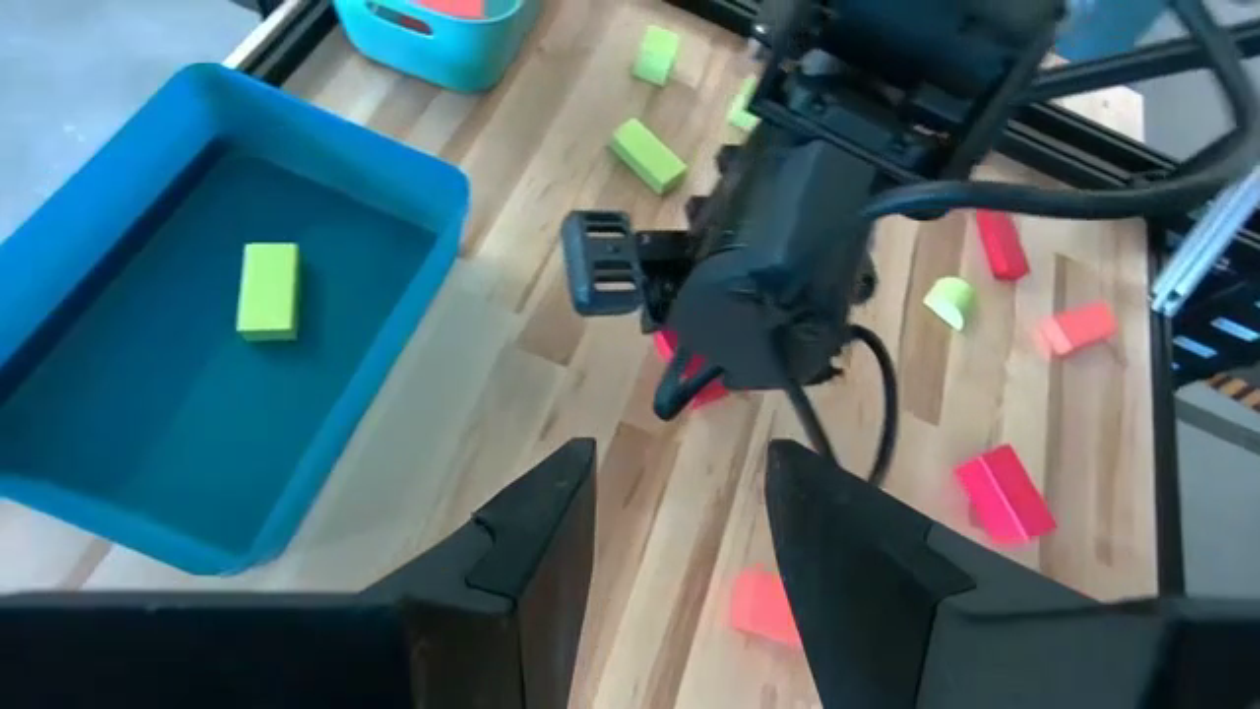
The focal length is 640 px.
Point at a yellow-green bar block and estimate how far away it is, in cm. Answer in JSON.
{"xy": [658, 50], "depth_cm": 52.3}
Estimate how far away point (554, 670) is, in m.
0.074
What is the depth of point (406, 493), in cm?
37.3
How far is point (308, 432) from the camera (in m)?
0.373
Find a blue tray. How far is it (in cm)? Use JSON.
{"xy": [178, 424], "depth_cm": 35.8}
